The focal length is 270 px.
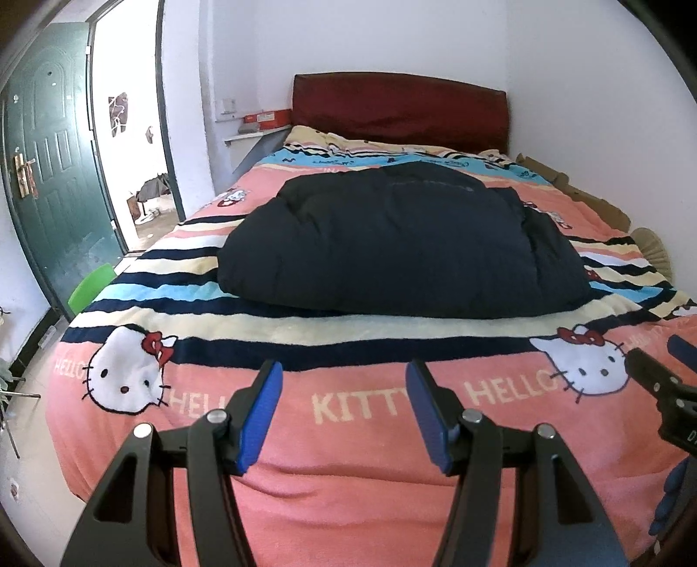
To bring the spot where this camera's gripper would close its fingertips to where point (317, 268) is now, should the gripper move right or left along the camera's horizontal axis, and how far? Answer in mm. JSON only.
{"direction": "left", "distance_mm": 30}

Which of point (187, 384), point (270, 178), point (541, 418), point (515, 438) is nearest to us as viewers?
point (515, 438)

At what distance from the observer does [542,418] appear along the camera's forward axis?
0.584 feet

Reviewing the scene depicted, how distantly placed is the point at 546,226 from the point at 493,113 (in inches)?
64.54

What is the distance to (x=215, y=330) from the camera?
29.9 centimetres

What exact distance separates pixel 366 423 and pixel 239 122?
176.9 centimetres

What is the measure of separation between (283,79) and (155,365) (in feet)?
6.466

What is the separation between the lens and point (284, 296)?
0.290 meters

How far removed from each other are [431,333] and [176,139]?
5.012 ft

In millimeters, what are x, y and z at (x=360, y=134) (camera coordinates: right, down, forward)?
(93, -1020, 1501)

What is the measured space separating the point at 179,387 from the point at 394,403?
0.220m

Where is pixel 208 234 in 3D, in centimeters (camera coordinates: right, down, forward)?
(-31.0, -13.4, 53.7)

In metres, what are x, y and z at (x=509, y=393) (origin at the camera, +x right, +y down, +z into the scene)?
(0.155, 0.094, 0.208)

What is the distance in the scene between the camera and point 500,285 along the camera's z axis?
0.937 feet

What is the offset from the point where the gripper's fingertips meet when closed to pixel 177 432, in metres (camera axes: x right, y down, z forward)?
(-0.055, 0.011, -0.064)

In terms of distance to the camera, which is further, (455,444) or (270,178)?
(270,178)

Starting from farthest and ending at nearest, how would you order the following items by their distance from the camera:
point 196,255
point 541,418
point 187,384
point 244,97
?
point 244,97 → point 196,255 → point 187,384 → point 541,418

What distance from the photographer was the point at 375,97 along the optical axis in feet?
4.467

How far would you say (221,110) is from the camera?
1090 millimetres

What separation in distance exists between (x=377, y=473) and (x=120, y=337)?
13.98 inches

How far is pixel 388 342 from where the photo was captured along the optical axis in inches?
11.03

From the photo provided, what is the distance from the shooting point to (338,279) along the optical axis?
0.283 meters

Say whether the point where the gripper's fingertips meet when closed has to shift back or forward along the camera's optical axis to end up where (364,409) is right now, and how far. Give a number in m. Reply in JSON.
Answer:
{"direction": "forward", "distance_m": 0.081}

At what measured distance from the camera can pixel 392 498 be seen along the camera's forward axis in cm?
15.4

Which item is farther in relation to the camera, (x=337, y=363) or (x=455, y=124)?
(x=455, y=124)

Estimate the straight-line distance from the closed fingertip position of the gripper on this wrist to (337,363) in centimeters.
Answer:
13.2

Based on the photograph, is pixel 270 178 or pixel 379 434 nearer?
pixel 379 434
